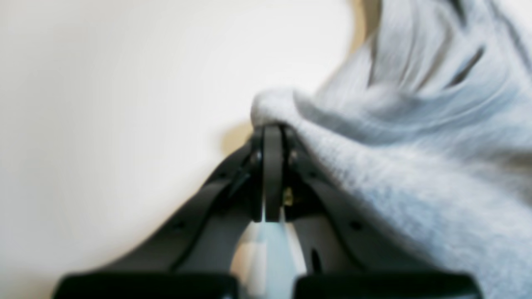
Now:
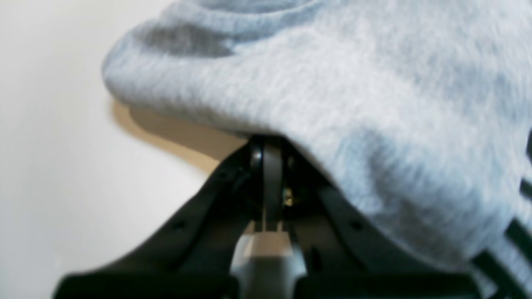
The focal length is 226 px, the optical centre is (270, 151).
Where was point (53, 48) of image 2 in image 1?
[159, 91]
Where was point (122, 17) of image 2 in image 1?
[231, 78]
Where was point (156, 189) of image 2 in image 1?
[245, 246]
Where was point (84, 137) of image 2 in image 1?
[178, 181]
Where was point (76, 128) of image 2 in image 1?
[171, 171]
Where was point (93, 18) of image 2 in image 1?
[202, 73]
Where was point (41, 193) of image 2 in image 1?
[124, 229]
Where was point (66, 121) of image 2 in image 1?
[162, 162]
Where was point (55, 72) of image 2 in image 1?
[157, 113]
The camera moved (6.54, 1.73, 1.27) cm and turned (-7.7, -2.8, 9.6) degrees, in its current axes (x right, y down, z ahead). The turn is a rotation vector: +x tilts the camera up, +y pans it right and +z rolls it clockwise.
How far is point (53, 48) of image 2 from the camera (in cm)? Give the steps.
Same point in image 1: (159, 91)
Lens distortion: small
Corrected for the turn = (159, 91) rotated by (7.7, 2.8, -9.6) degrees = (157, 78)
Shift in x = 157 - 53 = 104 px
Pixels from centre = 157 - 270 = -113 px
Depth = (focal length * move right - pixels from centre * move ahead) / shift = (226 * 6.54 - (-113) * 1.27) / 104 = (1478.04 - (-143.51)) / 104 = 1621.55 / 104 = 15.6 cm
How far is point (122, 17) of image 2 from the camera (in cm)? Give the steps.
Same point in image 1: (231, 78)
Lens distortion: small
Corrected for the turn = (231, 78) rotated by (7.7, 2.8, -9.6) degrees = (226, 51)
Shift in x = 226 - 122 = 104 px
Pixels from centre = 226 - 270 = -44 px
Depth = (focal length * move right - pixels from centre * move ahead) / shift = (226 * 6.54 - (-44) * 1.27) / 104 = (1478.04 - (-55.88)) / 104 = 1533.92 / 104 = 14.7 cm
